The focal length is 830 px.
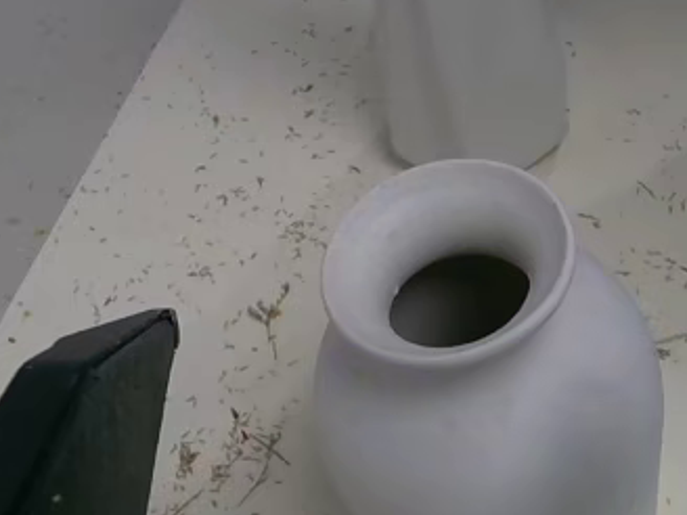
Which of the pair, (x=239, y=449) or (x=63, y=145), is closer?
(x=239, y=449)

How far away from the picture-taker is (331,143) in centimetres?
37.3

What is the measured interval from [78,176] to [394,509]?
0.984 feet

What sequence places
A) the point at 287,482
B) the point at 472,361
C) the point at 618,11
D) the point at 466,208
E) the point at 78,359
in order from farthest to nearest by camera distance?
the point at 618,11
the point at 287,482
the point at 466,208
the point at 472,361
the point at 78,359

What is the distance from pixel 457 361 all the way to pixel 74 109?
1.189ft

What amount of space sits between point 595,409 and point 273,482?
15.4cm

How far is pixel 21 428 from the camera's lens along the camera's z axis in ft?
0.24

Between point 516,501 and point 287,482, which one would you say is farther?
point 287,482

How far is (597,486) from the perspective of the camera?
0.489 feet

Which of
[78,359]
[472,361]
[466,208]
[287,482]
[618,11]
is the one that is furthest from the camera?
[618,11]

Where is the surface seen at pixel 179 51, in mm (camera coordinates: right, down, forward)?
(-89, -111, 452)

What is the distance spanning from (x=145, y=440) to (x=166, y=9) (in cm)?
43.1

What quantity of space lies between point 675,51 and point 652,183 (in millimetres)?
79

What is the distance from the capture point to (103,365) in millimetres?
83

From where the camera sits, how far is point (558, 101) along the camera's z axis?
31.7 centimetres

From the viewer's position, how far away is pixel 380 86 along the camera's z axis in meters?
0.39

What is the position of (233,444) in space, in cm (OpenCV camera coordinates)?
(-3.8, 6.6, 28.7)

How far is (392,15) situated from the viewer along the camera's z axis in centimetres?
28.9

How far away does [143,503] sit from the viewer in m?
0.09

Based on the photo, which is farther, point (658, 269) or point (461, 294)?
point (658, 269)

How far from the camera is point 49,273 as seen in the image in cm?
36.8

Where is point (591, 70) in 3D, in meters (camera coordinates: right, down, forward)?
(0.108, -0.082, 0.359)

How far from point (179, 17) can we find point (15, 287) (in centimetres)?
19.0
